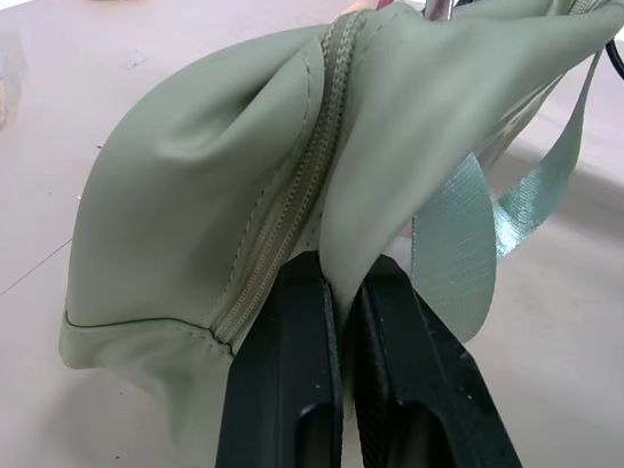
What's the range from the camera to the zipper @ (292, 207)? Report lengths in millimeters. 95
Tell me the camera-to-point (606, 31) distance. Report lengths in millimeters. 105
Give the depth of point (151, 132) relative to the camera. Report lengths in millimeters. 85
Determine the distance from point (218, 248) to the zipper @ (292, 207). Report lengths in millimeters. 20
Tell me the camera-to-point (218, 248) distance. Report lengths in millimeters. 101
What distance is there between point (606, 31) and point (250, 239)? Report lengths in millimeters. 93
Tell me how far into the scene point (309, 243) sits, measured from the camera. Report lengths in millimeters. 97
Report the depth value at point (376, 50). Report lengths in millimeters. 84
